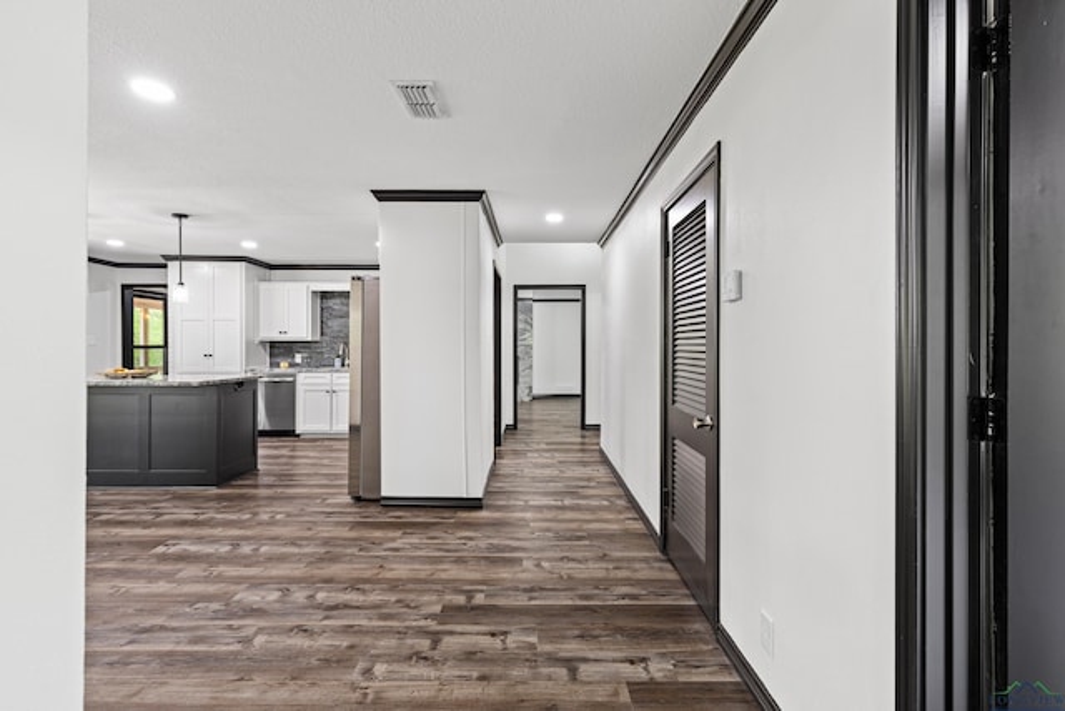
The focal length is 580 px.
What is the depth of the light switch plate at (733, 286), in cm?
216.6
